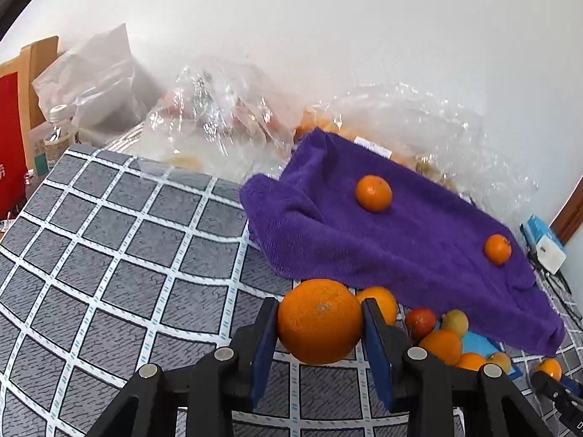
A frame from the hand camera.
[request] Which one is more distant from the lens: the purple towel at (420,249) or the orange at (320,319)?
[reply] the purple towel
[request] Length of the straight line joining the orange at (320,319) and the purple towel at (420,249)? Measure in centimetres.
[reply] 19.1 cm
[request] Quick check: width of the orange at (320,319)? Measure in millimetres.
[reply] 36 mm
